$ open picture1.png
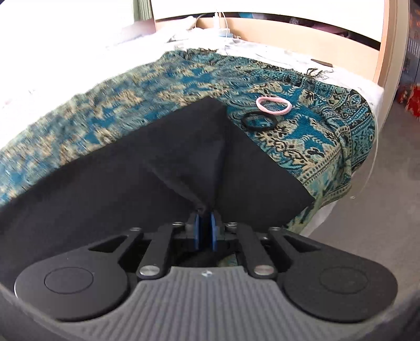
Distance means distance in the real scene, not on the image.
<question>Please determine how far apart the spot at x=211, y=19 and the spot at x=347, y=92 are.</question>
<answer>It's about 85.2 cm.</answer>
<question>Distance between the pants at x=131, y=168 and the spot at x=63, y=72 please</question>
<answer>Just about 127.3 cm.</answer>
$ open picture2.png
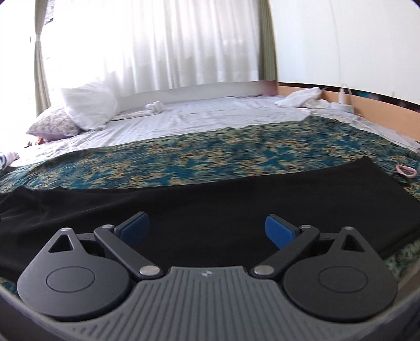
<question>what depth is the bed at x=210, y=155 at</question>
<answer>46.8 cm, roughly.</answer>
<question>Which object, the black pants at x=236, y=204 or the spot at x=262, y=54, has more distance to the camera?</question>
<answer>It would be the spot at x=262, y=54.</answer>
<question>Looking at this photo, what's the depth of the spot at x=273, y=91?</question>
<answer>The depth is 167.7 cm.</answer>
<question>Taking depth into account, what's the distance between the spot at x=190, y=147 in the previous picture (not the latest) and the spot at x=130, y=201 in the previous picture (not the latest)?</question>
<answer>~9.5 cm</answer>
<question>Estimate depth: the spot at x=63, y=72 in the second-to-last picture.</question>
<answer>Somewhere near 92.0 cm.</answer>
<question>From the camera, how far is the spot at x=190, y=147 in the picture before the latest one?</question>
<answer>That's 23.1 cm.</answer>
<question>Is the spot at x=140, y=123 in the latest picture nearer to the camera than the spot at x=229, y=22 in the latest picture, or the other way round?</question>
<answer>Pretty sure it's the spot at x=140, y=123 in the latest picture.</answer>
